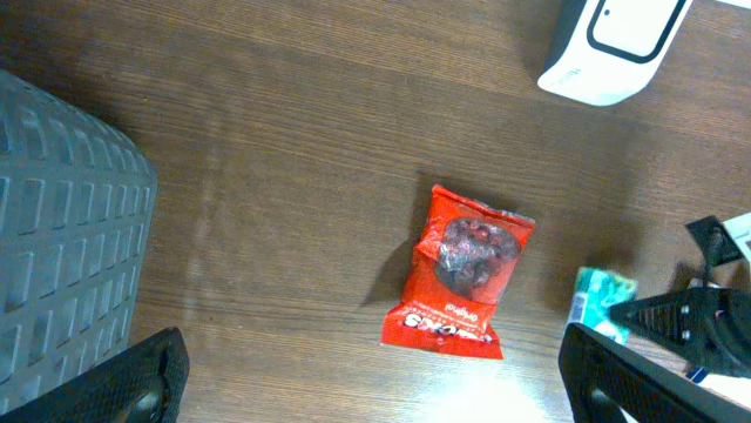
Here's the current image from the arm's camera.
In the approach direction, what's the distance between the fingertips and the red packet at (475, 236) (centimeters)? 25.1cm
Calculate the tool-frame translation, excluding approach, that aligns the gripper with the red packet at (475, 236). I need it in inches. right: 3.7in, then down: 4.4in
